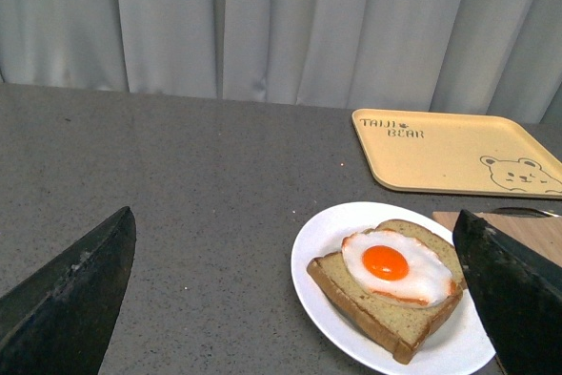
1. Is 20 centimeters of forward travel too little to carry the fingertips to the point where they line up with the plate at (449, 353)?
No
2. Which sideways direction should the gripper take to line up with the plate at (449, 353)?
Right
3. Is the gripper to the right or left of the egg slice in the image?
Left
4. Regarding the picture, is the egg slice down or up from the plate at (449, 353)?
Up
